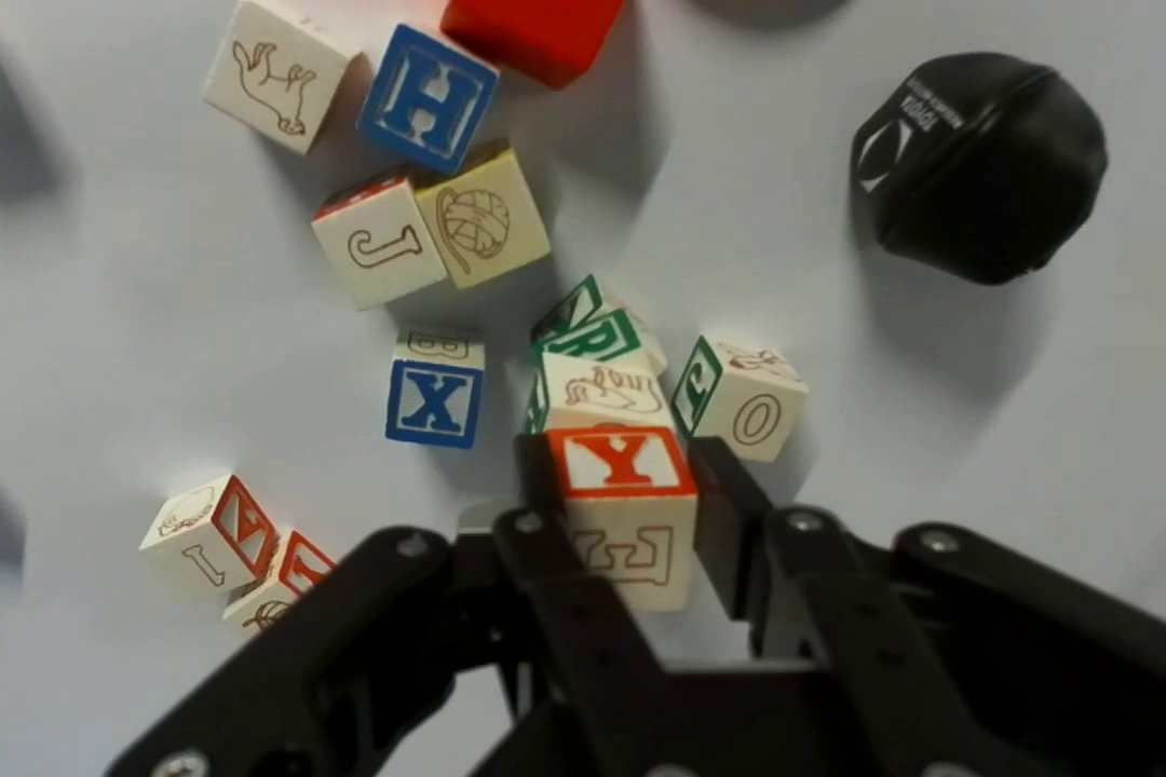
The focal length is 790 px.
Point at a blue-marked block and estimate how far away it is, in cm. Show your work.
Position in the image: (424, 109)
Opposite edges: (402, 154), (452, 45)
Size in pixels = √((452 − 402)² + (154 − 45)²) = 120 px
Real size ≈ 3.0 cm
Depth = focal length × real size / size in pixels = 790 × 3.0 / 120 = 19.8 cm
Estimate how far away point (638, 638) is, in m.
0.09
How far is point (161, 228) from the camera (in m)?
0.25
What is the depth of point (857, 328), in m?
0.27
